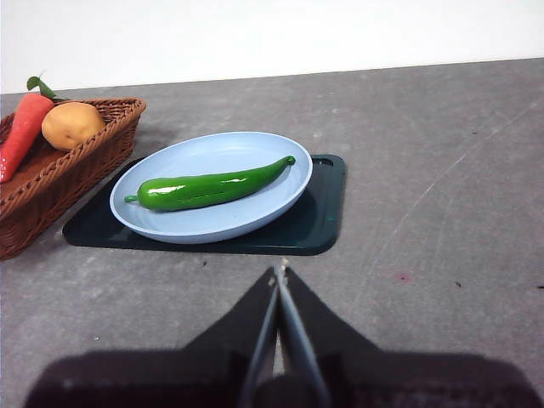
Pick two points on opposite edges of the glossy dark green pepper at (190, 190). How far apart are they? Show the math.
Physical size: about 15.2 cm
Opposite edges: (125, 201), (278, 176)
Size in pixels = sqrt((278 - 125)^2 + (201 - 176)^2) = 155 px
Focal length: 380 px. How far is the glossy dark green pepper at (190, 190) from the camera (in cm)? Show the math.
Distance = focal length * physical size / size in pixels = 380 * 15.2 / 155 = 37.3 cm
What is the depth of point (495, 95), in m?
0.522
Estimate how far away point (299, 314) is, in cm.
9.4
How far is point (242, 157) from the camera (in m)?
0.440
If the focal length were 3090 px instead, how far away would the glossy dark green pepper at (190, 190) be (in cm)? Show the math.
Distance = focal length * physical size / size in pixels = 3090 * 15.2 / 155 = 303.0 cm
